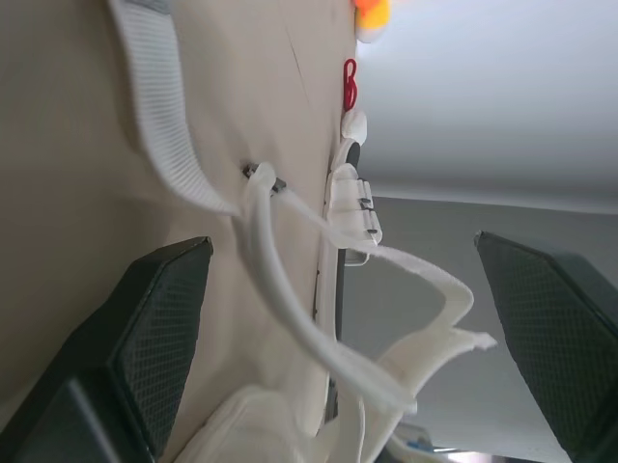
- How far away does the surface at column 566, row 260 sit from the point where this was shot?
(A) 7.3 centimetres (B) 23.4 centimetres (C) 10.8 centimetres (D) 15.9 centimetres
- A
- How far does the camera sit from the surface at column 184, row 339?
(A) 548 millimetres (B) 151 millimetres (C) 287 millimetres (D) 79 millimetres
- D
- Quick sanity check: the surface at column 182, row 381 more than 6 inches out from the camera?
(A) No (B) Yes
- A
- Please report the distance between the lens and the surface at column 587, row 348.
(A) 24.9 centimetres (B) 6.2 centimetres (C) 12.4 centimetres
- B
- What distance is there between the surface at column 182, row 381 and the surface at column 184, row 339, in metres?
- 0.009 metres
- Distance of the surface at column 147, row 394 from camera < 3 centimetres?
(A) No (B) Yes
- A
